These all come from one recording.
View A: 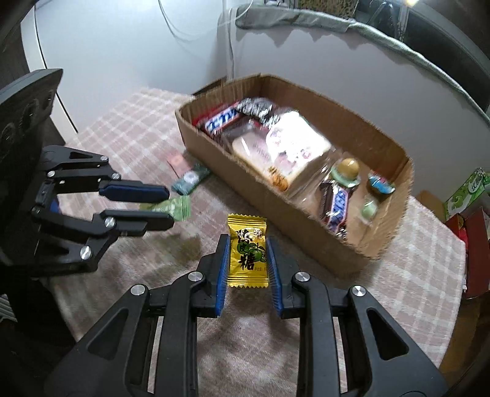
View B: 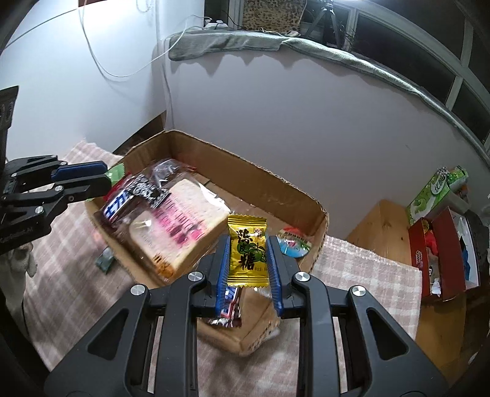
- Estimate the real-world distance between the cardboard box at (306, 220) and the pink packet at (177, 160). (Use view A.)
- ~181 mm
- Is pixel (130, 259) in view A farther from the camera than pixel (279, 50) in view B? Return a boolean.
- False
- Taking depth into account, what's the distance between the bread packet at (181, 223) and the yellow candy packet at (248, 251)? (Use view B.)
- ~103 mm
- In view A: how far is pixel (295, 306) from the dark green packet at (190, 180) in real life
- ~183 mm
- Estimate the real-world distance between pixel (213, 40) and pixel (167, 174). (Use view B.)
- ~485 mm
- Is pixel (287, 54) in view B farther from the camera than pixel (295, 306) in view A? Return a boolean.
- True
